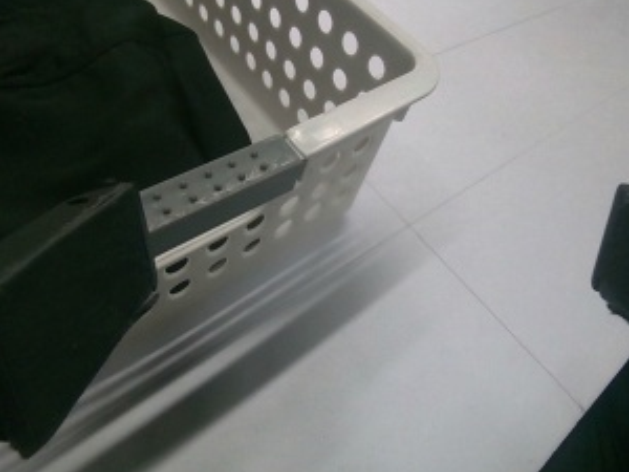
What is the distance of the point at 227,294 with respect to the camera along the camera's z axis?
180 millimetres

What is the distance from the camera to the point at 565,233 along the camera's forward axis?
227mm

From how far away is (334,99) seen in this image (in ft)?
0.609

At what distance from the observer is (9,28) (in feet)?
0.710

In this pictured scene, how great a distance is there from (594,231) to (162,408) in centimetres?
22.1

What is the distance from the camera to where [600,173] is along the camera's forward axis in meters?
0.259

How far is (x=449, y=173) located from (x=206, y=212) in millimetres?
167

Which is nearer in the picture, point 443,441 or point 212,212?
point 212,212

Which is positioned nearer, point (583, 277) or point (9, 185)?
point (9, 185)

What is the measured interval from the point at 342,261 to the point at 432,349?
0.172 ft

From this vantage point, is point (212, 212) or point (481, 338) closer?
point (212, 212)

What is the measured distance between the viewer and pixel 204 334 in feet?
0.557

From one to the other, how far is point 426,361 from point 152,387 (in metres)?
0.102

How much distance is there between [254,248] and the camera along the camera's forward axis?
170mm

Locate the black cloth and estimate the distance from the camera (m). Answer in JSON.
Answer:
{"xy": [30, 105], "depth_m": 0.193}

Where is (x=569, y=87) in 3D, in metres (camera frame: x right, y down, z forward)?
(0.176, -0.103, 0.304)

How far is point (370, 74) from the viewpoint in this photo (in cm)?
16.5

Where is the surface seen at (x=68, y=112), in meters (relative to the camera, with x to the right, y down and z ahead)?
(-0.103, -0.052, 0.194)
